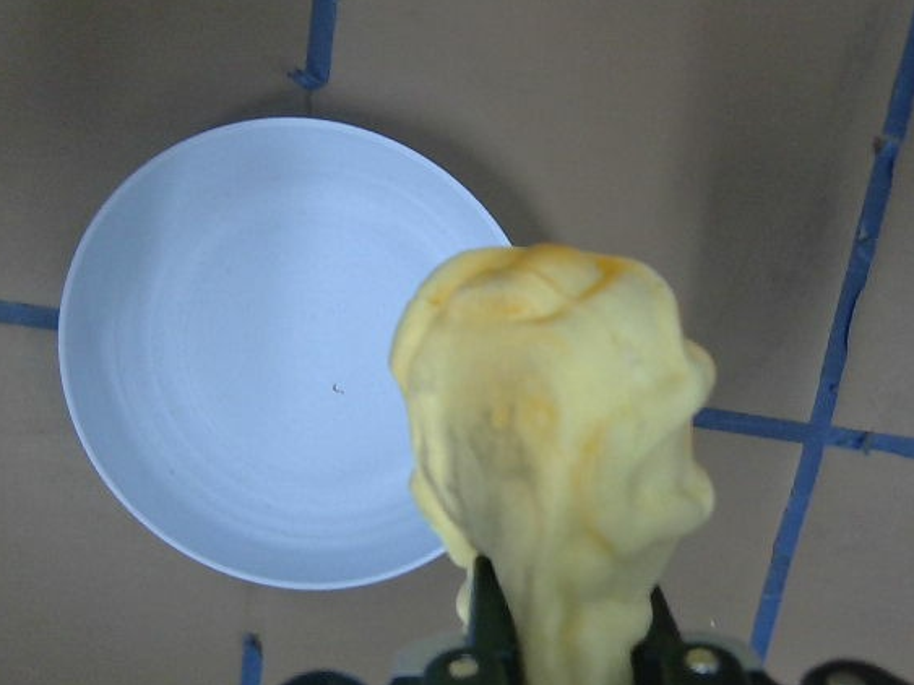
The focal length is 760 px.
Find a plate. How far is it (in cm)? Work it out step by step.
Position in the image: (244, 280)
Endpoints: (220, 571), (317, 120)
Span in the image = sqrt((317 - 220)^2 + (571 - 120)^2) = 461 px
Actual span ≈ 19.8 cm
Depth = focal length * actual span / span in the image = 760 * 19.8 / 461 = 32.6 cm
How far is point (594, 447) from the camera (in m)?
0.130
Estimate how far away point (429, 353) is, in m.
0.150
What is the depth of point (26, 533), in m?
0.354
